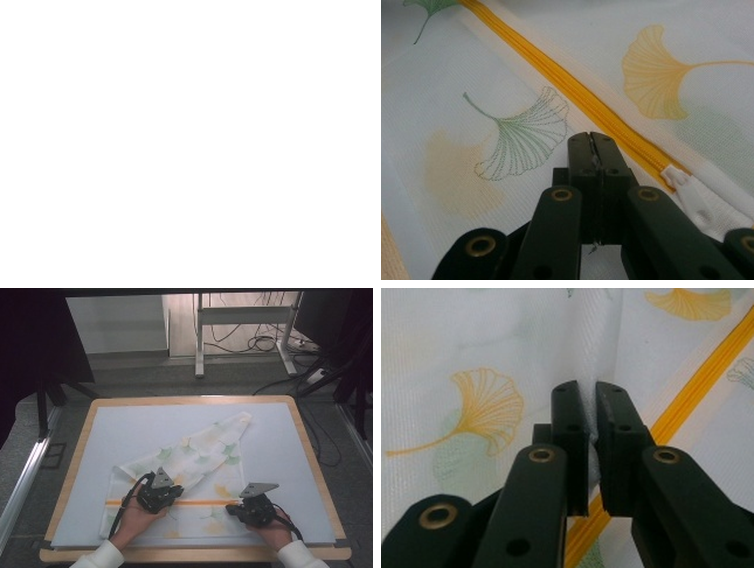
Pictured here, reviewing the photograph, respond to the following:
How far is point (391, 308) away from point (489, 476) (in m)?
0.12

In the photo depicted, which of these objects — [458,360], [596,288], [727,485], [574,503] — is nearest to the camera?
[574,503]

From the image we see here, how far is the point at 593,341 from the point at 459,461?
2.91 inches

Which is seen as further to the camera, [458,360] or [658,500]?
[458,360]

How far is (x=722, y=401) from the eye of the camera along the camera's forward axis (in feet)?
0.50

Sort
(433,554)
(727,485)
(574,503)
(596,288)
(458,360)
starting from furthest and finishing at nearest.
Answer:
(458,360) > (727,485) > (596,288) > (574,503) > (433,554)

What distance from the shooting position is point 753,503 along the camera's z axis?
0.13 metres

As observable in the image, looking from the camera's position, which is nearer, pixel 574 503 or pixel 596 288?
pixel 574 503

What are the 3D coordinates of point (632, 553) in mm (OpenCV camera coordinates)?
(25, 48, 121)

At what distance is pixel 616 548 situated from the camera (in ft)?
0.40

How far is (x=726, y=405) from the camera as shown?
15.2 cm

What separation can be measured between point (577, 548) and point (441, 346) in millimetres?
120

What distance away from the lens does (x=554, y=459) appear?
0.255 ft

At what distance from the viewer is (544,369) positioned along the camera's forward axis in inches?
6.18

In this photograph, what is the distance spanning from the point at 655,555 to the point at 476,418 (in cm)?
9.9

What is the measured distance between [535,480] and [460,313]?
0.459ft

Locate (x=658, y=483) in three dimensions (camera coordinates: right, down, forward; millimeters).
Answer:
(19, 12, 68)

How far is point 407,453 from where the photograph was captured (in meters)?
0.13

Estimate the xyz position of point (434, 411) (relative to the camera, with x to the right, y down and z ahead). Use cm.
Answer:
(-6.1, -0.8, 14.2)

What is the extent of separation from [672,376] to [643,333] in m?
0.03

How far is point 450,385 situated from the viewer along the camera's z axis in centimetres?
15.0

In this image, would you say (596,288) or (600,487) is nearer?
(600,487)

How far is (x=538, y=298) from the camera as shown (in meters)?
0.18
